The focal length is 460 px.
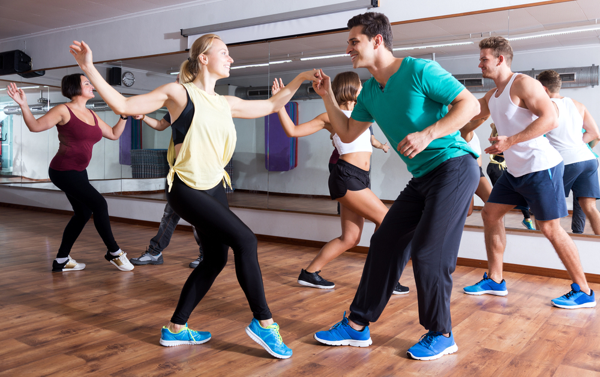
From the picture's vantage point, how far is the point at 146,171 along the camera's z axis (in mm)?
6102

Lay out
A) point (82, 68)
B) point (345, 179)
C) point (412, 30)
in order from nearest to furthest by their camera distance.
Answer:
point (82, 68)
point (345, 179)
point (412, 30)

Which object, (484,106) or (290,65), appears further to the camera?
(290,65)

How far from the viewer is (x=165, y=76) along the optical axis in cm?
596

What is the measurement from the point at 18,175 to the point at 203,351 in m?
7.20

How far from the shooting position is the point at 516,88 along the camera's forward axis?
271 centimetres

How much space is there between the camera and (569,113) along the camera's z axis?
11.2ft

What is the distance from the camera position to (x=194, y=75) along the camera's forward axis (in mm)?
2115

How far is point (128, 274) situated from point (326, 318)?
5.86 ft

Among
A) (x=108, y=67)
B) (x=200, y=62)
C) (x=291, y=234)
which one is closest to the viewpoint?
(x=200, y=62)

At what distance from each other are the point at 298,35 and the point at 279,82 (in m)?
2.19

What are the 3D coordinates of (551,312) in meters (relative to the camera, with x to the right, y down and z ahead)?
(1.53, 0.75, 2.79)

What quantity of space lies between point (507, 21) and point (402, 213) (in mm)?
2514

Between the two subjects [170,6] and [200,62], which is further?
[170,6]

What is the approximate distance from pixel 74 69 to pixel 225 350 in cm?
622

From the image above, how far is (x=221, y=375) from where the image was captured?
73.8 inches

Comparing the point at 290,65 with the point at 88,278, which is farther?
the point at 290,65

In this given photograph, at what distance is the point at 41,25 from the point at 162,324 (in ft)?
20.5

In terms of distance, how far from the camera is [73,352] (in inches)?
82.4

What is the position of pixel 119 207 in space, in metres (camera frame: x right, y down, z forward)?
(-2.56, 0.26, 6.48)

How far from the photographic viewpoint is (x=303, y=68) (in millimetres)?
4945

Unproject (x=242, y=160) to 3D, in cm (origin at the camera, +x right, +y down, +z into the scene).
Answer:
(-68, -33, 538)

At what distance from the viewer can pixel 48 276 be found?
3479mm
